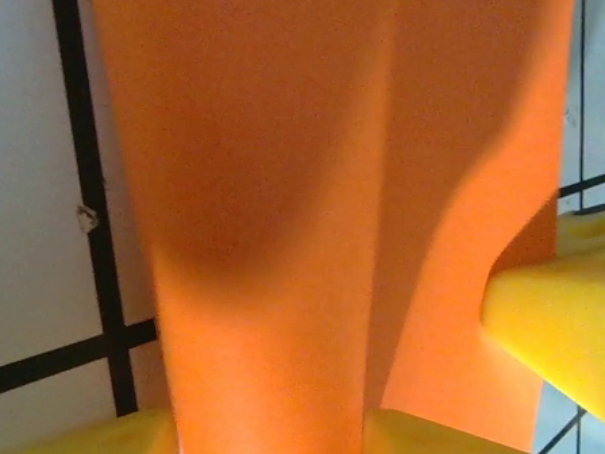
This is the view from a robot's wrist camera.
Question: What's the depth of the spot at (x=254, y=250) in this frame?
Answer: 3.5 in

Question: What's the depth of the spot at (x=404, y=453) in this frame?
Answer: 2.9 in

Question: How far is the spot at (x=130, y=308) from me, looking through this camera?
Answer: 3.4 in

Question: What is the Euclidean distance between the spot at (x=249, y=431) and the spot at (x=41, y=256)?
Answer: 1.8 in

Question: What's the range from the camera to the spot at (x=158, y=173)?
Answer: 3.2 in

